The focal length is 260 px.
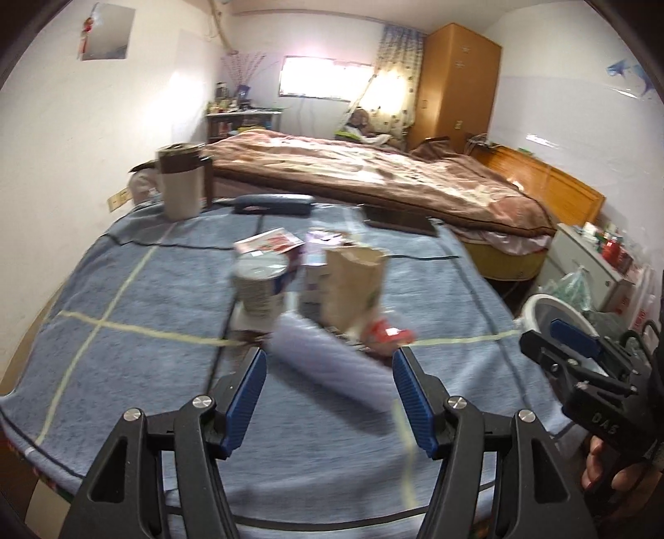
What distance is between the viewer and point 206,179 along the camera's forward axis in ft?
1.170

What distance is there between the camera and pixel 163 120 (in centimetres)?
128.9

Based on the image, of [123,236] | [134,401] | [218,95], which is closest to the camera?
[134,401]

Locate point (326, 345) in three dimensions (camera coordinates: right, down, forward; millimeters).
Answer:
(-1, 44, 188)

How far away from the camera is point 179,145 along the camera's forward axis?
33.9 cm

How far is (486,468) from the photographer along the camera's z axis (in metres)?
0.135

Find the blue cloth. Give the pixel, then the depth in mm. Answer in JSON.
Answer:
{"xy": [137, 299], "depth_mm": 235}

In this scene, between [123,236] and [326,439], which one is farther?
[123,236]

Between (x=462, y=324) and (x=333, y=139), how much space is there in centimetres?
270.2

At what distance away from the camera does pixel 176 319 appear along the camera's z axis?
227 millimetres

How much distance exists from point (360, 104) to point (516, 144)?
64.56 inches

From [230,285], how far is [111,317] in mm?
150

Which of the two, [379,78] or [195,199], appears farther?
[379,78]

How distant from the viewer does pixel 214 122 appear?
201.4 centimetres

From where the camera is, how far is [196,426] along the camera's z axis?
61mm

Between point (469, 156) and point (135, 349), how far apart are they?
2.460 metres

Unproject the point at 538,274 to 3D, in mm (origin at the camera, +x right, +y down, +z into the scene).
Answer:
(954, -53, 874)

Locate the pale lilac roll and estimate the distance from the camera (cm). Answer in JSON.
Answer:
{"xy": [332, 365], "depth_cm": 18.3}

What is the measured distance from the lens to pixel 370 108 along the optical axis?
225.4cm

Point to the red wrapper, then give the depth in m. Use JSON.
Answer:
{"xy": [388, 330], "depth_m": 0.223}
